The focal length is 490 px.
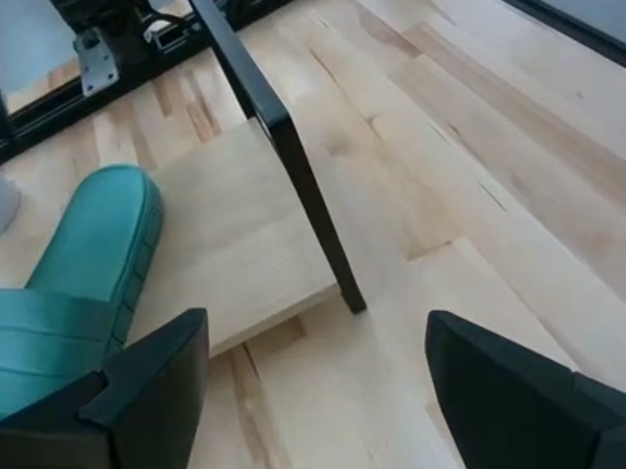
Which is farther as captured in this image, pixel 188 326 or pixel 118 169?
pixel 118 169

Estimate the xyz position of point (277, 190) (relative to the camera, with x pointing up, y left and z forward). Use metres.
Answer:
(0.035, 0.029, 0.390)

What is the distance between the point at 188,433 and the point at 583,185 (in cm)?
37.8

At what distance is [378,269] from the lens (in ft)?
1.256

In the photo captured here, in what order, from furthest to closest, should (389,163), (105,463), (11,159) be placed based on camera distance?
(11,159)
(389,163)
(105,463)

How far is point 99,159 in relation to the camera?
0.585 metres

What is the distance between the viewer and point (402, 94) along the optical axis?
504mm

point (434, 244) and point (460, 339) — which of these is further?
point (434, 244)

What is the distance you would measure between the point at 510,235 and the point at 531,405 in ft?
1.056

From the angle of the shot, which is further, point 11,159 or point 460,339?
point 11,159

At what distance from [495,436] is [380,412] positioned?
25.4cm

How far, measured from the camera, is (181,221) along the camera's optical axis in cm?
39.6

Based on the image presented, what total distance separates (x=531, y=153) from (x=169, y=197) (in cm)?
30.6

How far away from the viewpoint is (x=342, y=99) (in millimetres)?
523

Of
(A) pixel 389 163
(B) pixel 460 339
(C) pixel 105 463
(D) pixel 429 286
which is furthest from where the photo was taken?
(A) pixel 389 163

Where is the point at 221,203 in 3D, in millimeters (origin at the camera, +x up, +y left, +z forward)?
(25, 76, 397)

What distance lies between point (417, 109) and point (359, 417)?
300 millimetres

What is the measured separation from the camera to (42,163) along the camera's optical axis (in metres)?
0.619

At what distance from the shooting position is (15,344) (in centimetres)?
28.9

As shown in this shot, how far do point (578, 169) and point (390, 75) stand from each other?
0.724 feet

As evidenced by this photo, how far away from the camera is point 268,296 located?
0.330 metres

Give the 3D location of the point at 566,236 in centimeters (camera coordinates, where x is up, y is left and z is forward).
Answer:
(-0.2, -18.1, 36.0)

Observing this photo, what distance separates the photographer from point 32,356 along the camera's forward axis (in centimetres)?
28.7
